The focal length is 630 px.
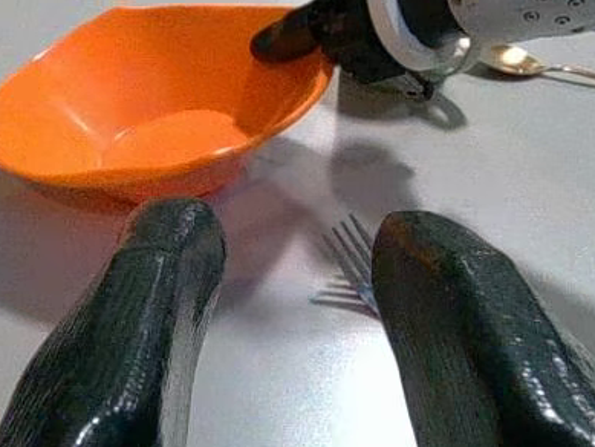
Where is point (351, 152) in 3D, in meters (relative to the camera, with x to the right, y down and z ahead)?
(0.030, -0.041, 0.357)

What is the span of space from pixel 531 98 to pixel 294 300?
0.221 m

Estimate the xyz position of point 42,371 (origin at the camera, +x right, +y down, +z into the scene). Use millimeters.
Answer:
(-25, 15, 61)

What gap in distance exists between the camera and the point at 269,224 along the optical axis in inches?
12.27

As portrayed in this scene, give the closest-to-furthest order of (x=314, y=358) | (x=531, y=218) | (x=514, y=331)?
1. (x=514, y=331)
2. (x=314, y=358)
3. (x=531, y=218)

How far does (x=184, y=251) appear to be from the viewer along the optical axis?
0.258ft

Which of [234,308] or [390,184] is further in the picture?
[390,184]

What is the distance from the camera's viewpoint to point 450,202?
326 mm

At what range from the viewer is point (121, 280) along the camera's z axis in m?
0.069

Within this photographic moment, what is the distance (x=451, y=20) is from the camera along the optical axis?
27.4 centimetres

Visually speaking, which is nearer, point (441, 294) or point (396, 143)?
point (441, 294)

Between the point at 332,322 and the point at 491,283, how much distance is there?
0.196 meters

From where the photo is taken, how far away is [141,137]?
1.197 ft

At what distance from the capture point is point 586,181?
1.104ft

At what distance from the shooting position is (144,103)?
14.80 inches

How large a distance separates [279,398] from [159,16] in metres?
0.245

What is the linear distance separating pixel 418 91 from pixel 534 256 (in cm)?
13.7

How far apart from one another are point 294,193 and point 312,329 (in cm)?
9.0

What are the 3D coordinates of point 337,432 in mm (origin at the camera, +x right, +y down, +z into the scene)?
(13, 73, 228)

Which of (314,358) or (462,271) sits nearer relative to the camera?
(462,271)

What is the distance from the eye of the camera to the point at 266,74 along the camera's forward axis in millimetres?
355

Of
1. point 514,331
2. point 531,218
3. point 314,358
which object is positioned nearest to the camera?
point 514,331

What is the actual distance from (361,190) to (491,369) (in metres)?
0.271
